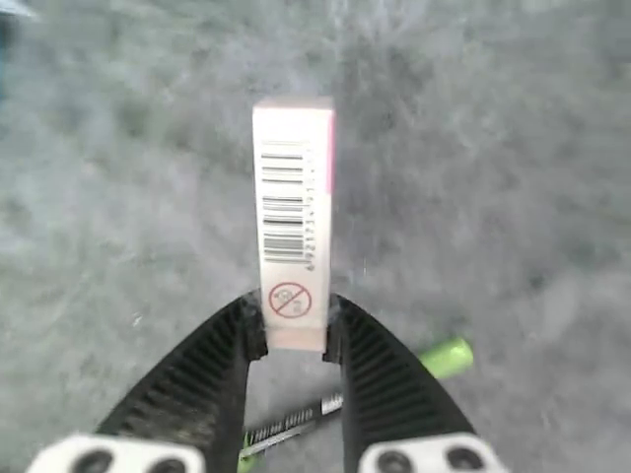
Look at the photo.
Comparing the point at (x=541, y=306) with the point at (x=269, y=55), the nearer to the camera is the point at (x=269, y=55).
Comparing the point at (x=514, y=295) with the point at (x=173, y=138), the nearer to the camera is the point at (x=173, y=138).
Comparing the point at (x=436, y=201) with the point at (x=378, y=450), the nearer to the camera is the point at (x=378, y=450).
